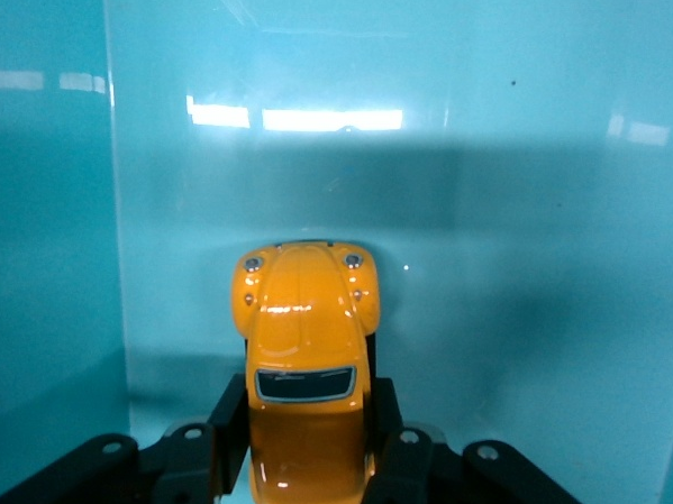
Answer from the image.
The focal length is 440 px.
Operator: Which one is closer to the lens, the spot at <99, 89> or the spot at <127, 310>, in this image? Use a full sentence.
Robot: From the camera's viewpoint, the closer of the spot at <99, 89> and the spot at <127, 310> is the spot at <99, 89>.
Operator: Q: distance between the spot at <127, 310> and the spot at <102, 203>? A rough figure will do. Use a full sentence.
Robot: The segment joining the spot at <127, 310> and the spot at <102, 203> has a length of 4 centimeters.
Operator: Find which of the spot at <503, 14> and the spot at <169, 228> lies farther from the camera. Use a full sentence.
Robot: Measured from the camera, the farther of the spot at <503, 14> and the spot at <169, 228> is the spot at <169, 228>.
